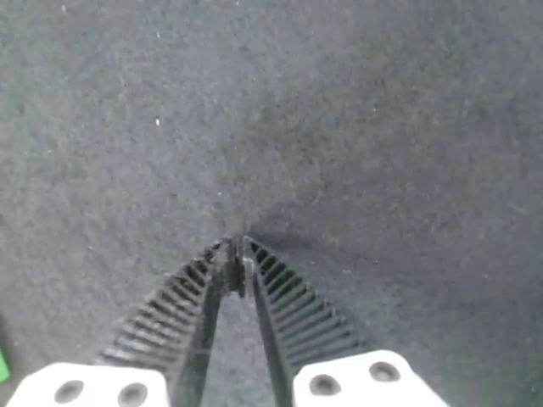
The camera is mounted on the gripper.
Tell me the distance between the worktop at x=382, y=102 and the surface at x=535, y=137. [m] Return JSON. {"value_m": 0.047}
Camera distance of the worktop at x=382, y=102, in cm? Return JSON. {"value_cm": 12.1}
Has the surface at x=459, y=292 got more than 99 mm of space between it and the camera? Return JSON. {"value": true}
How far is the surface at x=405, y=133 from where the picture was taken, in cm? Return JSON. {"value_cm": 12.1}
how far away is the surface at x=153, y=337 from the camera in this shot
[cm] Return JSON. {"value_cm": 8.8}
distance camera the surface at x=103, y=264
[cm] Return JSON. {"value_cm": 13.7}
